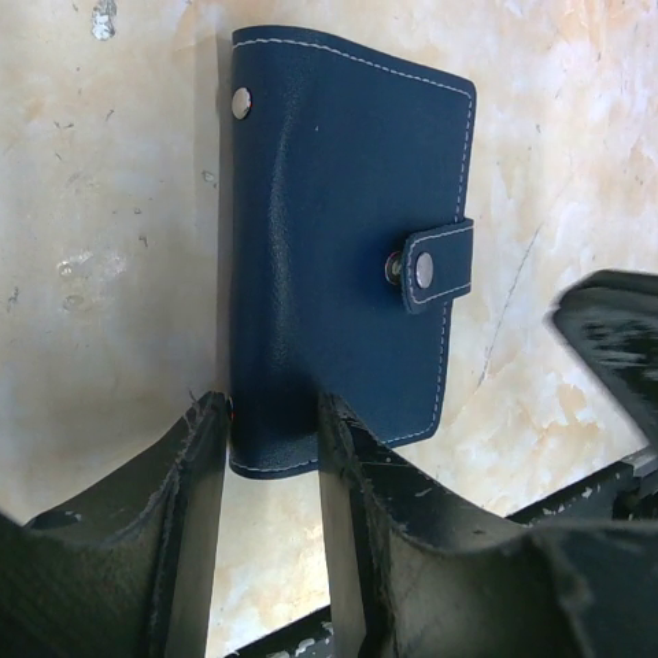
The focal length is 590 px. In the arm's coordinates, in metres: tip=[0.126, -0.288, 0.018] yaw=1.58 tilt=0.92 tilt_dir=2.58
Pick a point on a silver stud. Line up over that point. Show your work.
Silver stud: pixel (239, 103)
Where the gripper would land: (267, 406)
Gap right in the picture ≈ -0.008 m
Gap up in the picture ≈ 0.072 m
Picture right, in the arm's axes = (cos(yaw), sin(yaw)) = (cos(1.58), sin(1.58)) = (-0.009, 1.000)
Picture up, in the arm's axes = (-sin(yaw), cos(yaw)) = (-1.000, -0.009)
Move = gap right · picture right + gap up · picture up = -0.008 · (-0.009, 1.000) + 0.072 · (-1.000, -0.009) = (-0.072, -0.009) m
Goal = tip + move = (0.126, -0.288) + (-0.072, -0.009) = (0.054, -0.297) m
Distance to move = √((-0.072)² + (-0.009)²) = 0.073 m
Lined up before moving (within 0.02 m)? 0.073 ≥ 0.02, so no
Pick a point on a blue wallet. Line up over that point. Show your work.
Blue wallet: pixel (352, 117)
Where the gripper would land: (267, 406)
Gap right in the picture ≈ 0.021 m
Gap up in the picture ≈ 0.072 m
Picture right, in the arm's axes = (cos(yaw), sin(yaw)) = (cos(1.58), sin(1.58)) = (-0.009, 1.000)
Picture up, in the arm's axes = (-sin(yaw), cos(yaw)) = (-1.000, -0.009)
Move = gap right · picture right + gap up · picture up = 0.021 · (-0.009, 1.000) + 0.072 · (-1.000, -0.009) = (-0.072, 0.020) m
Goal = tip + move = (0.126, -0.288) + (-0.072, 0.020) = (0.054, -0.268) m
Distance to move = √((-0.072)² + 0.020²) = 0.075 m
Lined up before moving (within 0.02 m)? 0.075 ≥ 0.02, so no
